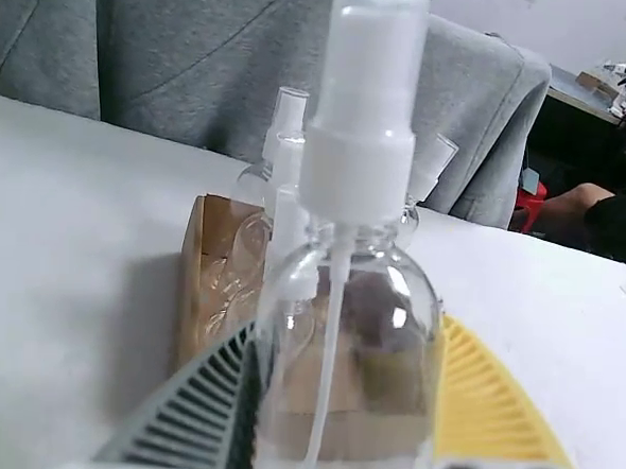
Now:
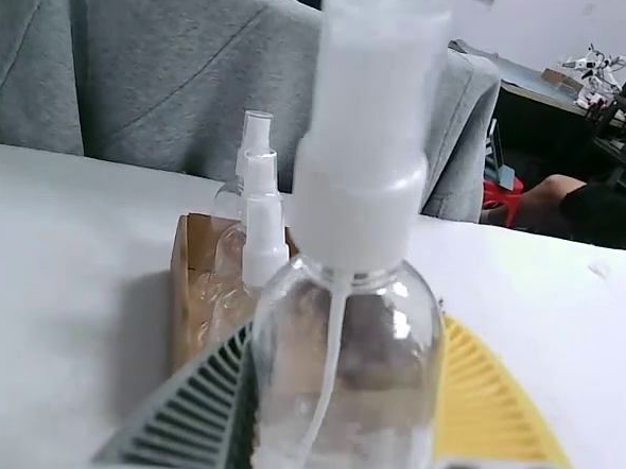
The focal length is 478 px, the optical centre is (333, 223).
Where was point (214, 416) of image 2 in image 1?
on the gripper
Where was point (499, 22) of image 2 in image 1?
[537, 18]
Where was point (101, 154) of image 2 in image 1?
[119, 120]
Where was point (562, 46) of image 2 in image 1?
[600, 48]
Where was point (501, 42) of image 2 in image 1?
[537, 40]
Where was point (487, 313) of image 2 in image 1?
[516, 329]
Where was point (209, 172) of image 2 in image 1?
[230, 149]
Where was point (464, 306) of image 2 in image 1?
[491, 319]
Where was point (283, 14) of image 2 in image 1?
out of view
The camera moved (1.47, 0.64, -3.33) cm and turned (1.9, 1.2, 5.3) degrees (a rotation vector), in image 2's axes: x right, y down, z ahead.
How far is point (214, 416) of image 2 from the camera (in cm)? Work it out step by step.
Match in image 1: it moves with the camera, so can't triangulate
Estimated depth ≈ 8.5 cm
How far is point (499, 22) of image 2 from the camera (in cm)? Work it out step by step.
Match in image 1: (537, 18)
Lens distortion: small
Corrected for the turn = (537, 18) rotated by (-1.9, -1.2, -5.3) degrees = (504, 21)
Shift in x = 504 - 499 = 5 px, too small to triangulate
Estimated depth ≈ 243.9 cm
